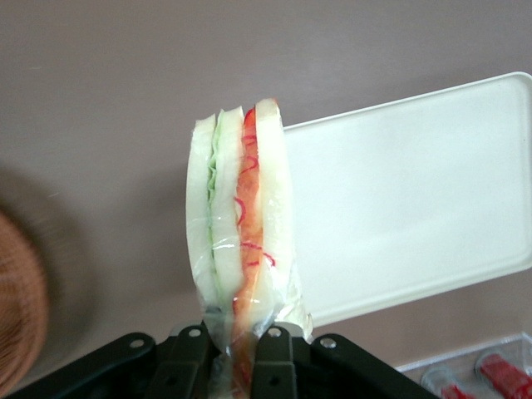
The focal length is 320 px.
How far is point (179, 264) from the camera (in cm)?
41.2
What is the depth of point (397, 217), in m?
0.425
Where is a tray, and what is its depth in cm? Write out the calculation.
Pixel: (415, 190)
Endpoints: (397, 101), (442, 292)
Apparent span = sqrt((442 - 397)^2 + (292 - 101)^2) = 196 px
True span ≈ 27.2 cm
Depth = focal length * true span / apparent span = 320 * 27.2 / 196 = 44.4 cm
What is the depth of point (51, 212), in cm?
38.2
